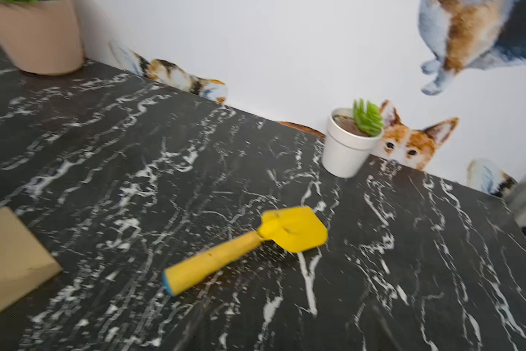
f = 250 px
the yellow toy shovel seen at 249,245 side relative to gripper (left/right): left
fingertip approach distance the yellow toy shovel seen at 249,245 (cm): 14.7
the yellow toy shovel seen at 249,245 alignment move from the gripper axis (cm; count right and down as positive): -4.4, 9.9
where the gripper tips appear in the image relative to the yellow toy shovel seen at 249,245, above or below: below
